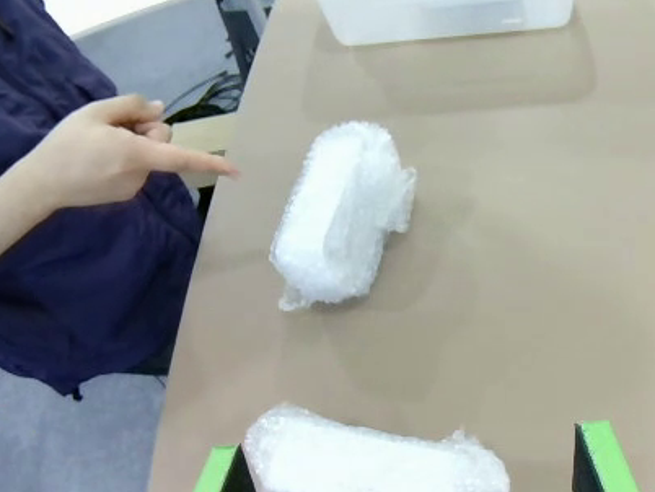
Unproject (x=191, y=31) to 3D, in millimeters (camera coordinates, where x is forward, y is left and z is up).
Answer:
(2617, 654, 1000)

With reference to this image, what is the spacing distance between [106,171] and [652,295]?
1.462ft

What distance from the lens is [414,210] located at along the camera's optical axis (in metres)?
0.553

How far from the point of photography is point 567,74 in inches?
23.82

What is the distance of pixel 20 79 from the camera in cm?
53.3

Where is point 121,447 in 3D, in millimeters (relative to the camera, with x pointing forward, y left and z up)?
(1599, 617, -573)

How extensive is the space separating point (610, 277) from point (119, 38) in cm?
291.7

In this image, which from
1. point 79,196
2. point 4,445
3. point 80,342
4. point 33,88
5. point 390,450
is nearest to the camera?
point 390,450

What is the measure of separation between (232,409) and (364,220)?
0.196 m

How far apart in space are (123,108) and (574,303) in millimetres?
402

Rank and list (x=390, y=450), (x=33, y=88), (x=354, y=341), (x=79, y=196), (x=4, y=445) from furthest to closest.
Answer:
(x=4, y=445) → (x=33, y=88) → (x=354, y=341) → (x=79, y=196) → (x=390, y=450)

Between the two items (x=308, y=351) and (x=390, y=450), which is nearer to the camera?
(x=390, y=450)

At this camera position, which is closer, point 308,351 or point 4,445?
point 308,351

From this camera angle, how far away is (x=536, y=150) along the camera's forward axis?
0.556 metres

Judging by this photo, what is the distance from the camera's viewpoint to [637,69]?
58.5 centimetres

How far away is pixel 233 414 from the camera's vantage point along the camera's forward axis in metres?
0.487

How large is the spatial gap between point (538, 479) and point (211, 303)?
334 millimetres

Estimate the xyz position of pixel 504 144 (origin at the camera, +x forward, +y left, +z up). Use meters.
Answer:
(0.571, -0.175, 0.104)

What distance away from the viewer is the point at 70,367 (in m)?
0.647

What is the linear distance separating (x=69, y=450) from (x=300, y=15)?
1.473 metres

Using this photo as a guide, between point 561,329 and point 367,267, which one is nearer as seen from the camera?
point 561,329

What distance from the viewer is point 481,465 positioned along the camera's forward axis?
33.3cm

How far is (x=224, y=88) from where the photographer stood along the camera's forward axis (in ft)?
7.366
